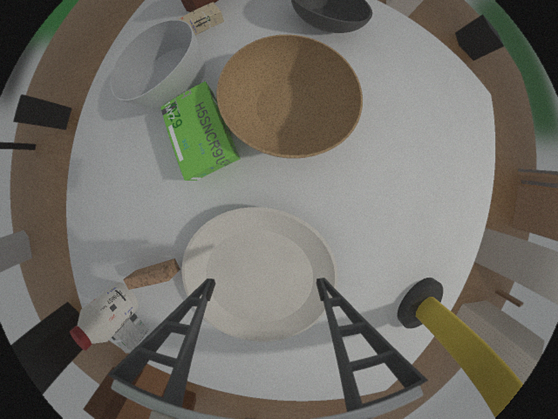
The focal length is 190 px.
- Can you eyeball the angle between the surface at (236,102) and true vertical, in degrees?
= 39
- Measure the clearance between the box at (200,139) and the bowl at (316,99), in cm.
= 0.8
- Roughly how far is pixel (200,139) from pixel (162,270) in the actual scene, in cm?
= 13.7
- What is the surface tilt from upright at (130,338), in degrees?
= 0
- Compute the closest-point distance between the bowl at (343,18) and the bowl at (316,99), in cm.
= 4.7
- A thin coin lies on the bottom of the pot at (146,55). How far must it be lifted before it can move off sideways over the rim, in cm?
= 5.1
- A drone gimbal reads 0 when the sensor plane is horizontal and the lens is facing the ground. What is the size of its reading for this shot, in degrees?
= 9
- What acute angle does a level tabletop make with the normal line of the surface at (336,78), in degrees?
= 31
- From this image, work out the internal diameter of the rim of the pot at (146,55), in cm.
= 10.0
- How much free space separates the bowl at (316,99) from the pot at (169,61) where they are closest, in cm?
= 3.8
